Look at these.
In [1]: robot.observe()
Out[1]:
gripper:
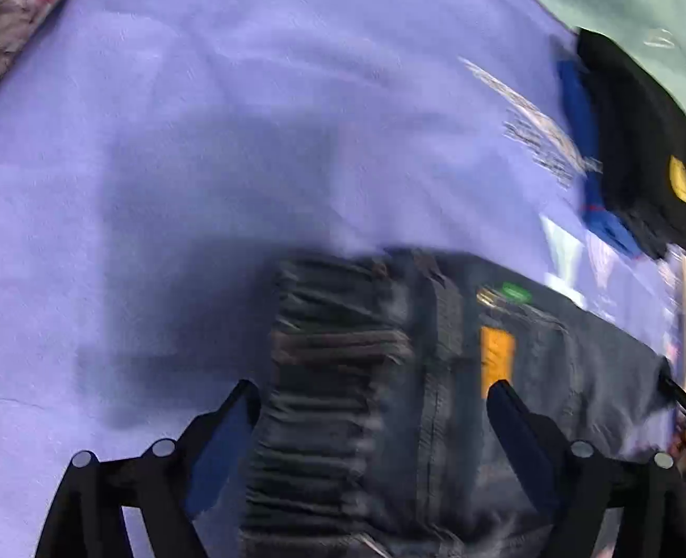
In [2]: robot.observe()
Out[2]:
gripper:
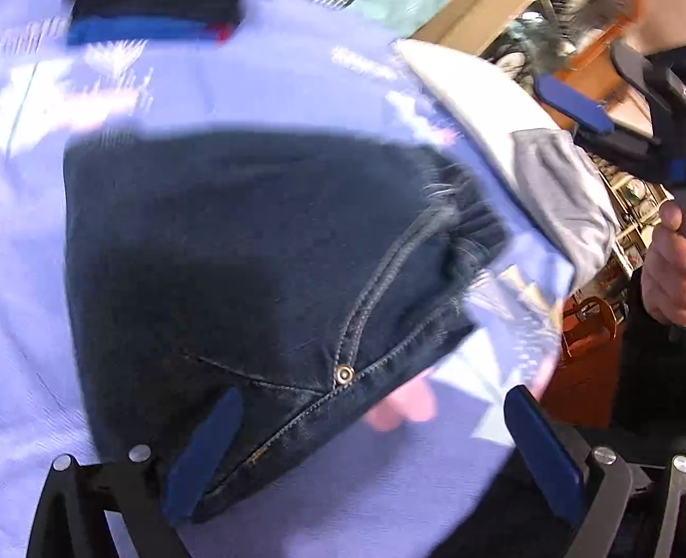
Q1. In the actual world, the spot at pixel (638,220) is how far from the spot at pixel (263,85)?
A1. About 458.6 cm

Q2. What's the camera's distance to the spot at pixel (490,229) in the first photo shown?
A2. About 17.2 cm

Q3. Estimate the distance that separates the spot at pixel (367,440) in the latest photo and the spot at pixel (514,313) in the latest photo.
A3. About 23.1 cm

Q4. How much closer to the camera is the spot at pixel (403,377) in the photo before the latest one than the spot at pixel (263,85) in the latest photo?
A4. 19.3 cm

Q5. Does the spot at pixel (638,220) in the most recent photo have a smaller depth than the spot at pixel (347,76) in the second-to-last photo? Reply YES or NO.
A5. NO

